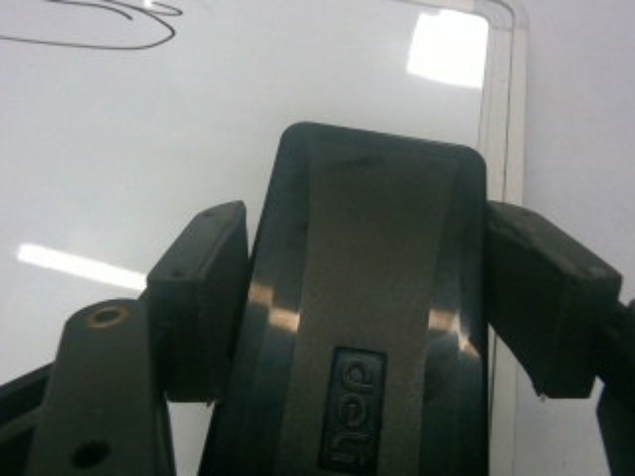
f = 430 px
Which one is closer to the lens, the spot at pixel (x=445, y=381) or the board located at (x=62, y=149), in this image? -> the spot at pixel (x=445, y=381)
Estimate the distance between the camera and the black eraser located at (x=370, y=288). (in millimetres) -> about 80 mm
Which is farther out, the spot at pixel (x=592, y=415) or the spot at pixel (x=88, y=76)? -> the spot at pixel (x=88, y=76)
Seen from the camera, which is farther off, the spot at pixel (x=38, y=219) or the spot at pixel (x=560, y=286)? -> the spot at pixel (x=38, y=219)
